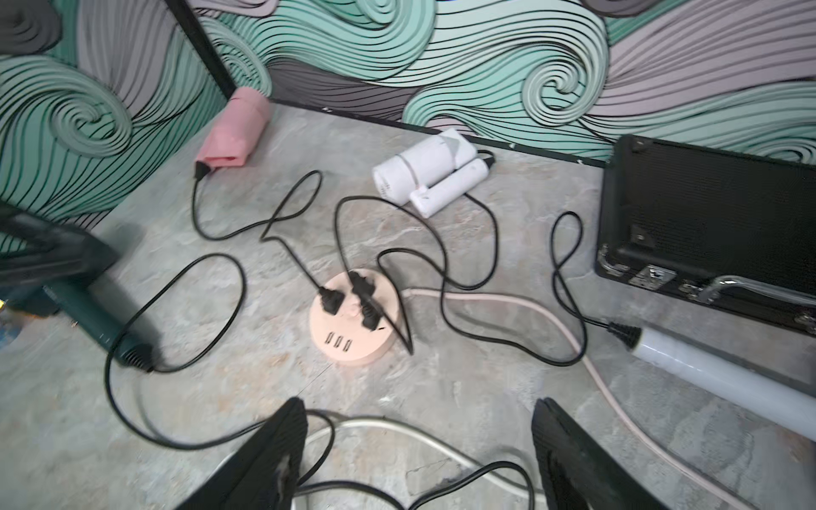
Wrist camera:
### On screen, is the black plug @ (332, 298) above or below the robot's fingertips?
above

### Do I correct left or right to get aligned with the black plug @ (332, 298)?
left

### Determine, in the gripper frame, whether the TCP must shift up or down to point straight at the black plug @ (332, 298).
down

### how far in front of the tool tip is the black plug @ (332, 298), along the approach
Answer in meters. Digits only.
0.214

